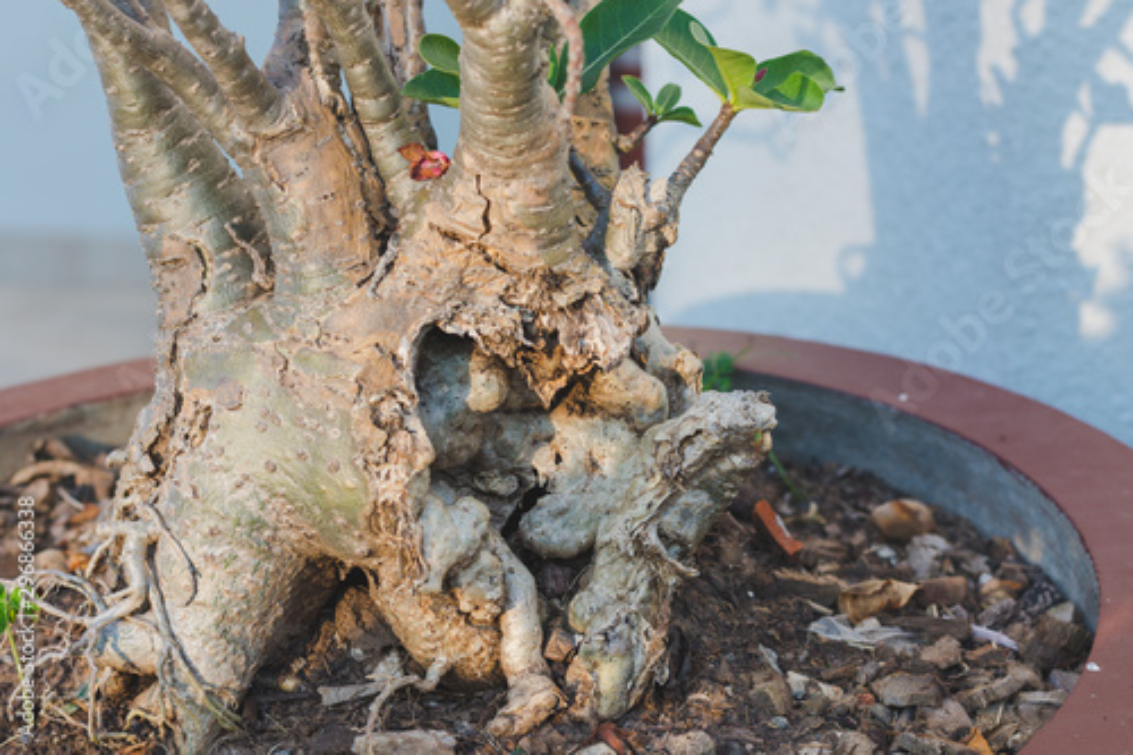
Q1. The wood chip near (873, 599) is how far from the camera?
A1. 77cm

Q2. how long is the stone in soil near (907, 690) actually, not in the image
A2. 3cm

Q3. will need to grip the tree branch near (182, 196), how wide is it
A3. 5cm

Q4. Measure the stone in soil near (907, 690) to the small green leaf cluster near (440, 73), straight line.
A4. 31cm

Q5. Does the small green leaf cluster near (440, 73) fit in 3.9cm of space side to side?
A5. yes

